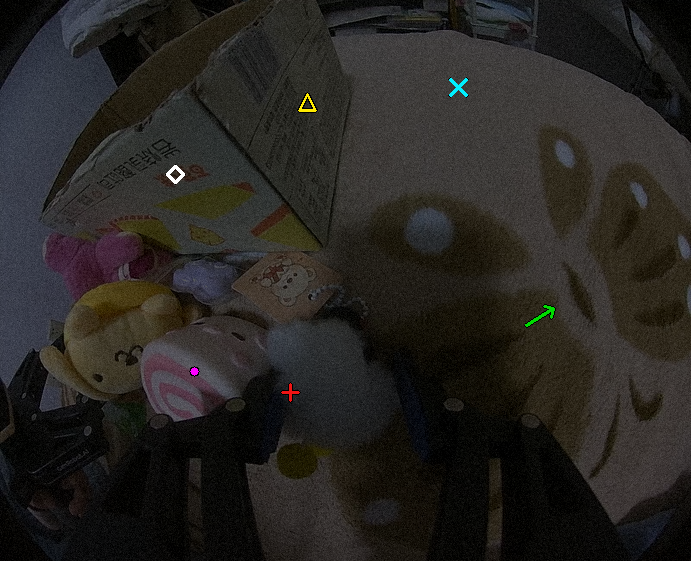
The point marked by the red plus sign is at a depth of 88 millimeters.
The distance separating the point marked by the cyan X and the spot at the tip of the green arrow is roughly 186 millimeters.
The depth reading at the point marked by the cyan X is 161 millimeters.
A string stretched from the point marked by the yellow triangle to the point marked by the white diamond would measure 71 millimeters.
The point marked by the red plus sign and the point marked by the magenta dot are 41 millimeters apart.
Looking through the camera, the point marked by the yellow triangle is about 105 millimeters away.
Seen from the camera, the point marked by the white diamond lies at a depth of 75 millimeters.
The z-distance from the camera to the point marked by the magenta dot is 91 millimeters.
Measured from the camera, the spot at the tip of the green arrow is 107 millimeters away.
